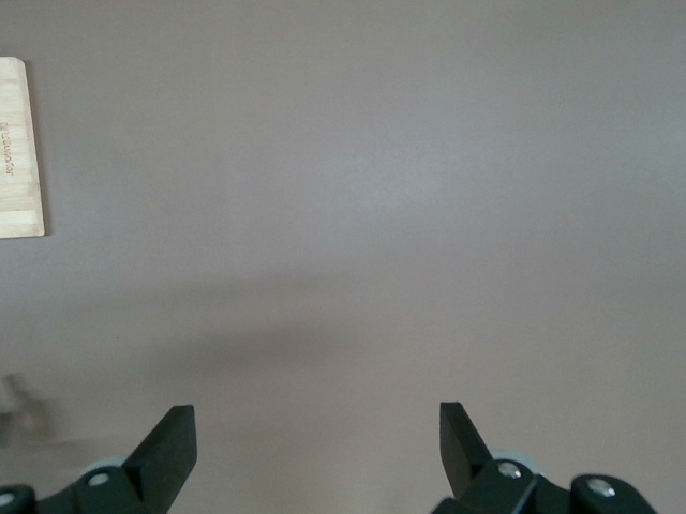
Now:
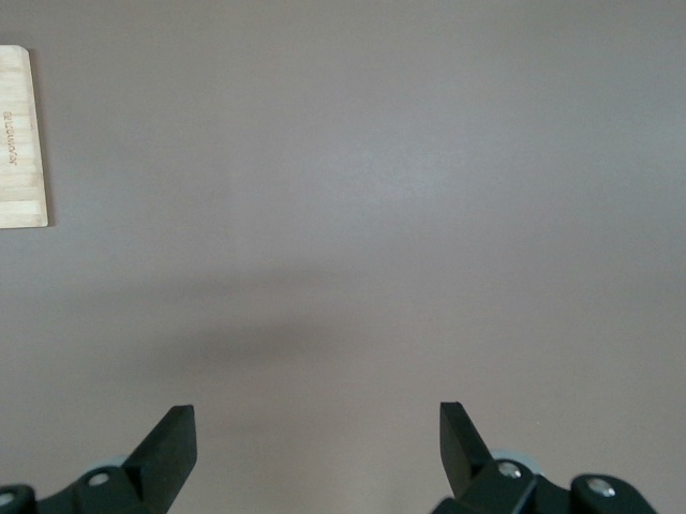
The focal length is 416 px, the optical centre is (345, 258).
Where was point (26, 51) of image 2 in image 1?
[22, 63]
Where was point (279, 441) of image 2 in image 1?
[277, 448]
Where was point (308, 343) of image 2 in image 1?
[304, 349]
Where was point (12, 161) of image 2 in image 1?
[8, 171]
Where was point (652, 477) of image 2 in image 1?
[651, 480]
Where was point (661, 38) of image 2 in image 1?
[651, 42]
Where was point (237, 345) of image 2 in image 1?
[234, 352]
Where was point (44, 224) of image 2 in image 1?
[41, 233]
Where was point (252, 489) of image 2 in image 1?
[250, 497]
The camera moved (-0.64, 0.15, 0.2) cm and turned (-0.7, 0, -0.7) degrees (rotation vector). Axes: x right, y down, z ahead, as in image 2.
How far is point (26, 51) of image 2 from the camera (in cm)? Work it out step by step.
Same point in image 1: (22, 63)
Lens distortion: small
Without the rotation = (22, 63) rotated by (0.7, 0, 0.7) degrees = (23, 53)
Parallax in x = 23 - 26 = -3 px, too small to triangulate
Depth by eye ≈ 55.1 cm
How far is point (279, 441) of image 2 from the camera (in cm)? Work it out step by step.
Same point in image 1: (277, 448)
Lens distortion: small
Without the rotation = (277, 448) rotated by (0.7, 0, 0.7) degrees = (275, 441)
Parallax in x = 275 - 279 = -4 px, too small to triangulate
Depth by eye ≈ 62.0 cm
